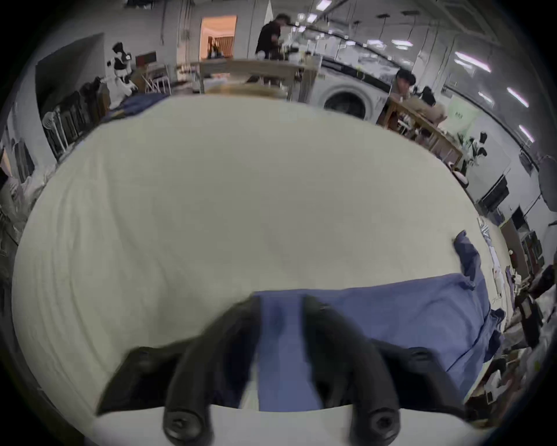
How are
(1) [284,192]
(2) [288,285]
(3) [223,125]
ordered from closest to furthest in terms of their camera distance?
(2) [288,285], (1) [284,192], (3) [223,125]

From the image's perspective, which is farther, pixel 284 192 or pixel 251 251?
pixel 284 192

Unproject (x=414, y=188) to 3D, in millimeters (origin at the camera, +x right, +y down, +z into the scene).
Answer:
(358, -92, 335)

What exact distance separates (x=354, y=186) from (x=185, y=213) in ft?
0.893

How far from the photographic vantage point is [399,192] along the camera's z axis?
11.87 inches

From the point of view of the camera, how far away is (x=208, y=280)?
14.5 cm

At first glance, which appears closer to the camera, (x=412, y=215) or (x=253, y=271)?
(x=253, y=271)

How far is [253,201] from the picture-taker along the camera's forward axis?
0.211 m

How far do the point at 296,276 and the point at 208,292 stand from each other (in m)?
0.089

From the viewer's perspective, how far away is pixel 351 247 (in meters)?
0.197

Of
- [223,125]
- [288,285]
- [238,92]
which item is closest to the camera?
[288,285]

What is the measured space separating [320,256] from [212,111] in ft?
1.602

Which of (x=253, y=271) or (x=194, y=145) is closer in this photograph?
(x=253, y=271)

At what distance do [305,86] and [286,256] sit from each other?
1.314 meters

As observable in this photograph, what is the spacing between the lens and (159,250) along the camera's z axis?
14.9 centimetres

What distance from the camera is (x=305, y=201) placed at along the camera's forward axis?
22.8cm

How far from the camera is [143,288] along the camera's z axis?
0.123 meters

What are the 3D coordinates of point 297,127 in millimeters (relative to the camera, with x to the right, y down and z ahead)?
(50, -256, 389)

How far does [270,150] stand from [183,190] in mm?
174

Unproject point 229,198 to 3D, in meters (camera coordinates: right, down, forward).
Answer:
(-0.064, -0.032, 0.206)

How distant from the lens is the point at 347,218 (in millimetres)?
224

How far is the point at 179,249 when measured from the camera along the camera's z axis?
6.12 inches

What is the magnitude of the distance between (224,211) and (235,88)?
5.199ft
